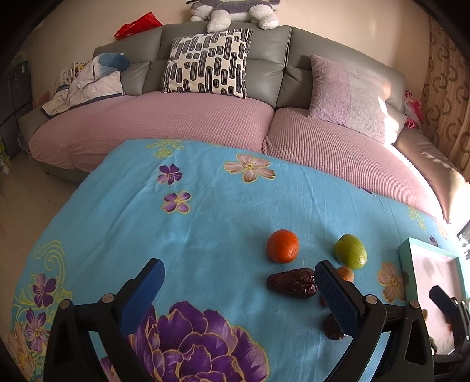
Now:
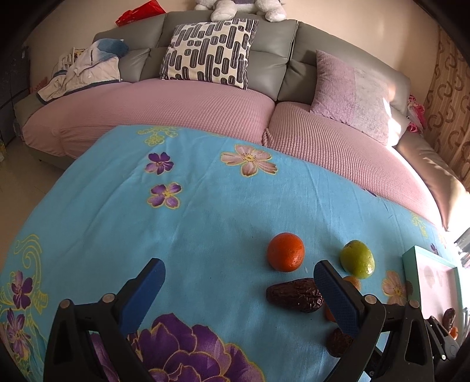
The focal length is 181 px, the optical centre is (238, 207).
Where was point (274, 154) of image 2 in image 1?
[273, 161]
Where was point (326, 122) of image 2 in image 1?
[324, 125]
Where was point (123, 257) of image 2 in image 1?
[142, 255]
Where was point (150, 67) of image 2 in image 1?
[152, 80]
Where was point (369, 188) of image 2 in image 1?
[365, 186]
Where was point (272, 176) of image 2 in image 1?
[270, 181]
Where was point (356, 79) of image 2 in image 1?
[351, 80]
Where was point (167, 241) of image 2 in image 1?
[180, 240]
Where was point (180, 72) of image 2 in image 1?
[181, 85]
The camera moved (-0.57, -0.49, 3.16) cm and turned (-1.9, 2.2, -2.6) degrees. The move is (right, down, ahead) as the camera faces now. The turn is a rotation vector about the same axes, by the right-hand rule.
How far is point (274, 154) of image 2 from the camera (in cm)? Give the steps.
In image 1: (273, 161)
Lens distortion: small
With the camera's turn undone = (273, 161) rotated by (1.9, -2.2, 2.6) degrees = (268, 156)
Parallax in x = 268 - 274 = -6 px, too small to triangulate
Depth ~ 30.3 cm
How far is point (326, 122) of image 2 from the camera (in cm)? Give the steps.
In image 1: (324, 125)
Lens distortion: too large to triangulate
Depth ~ 51.3 cm
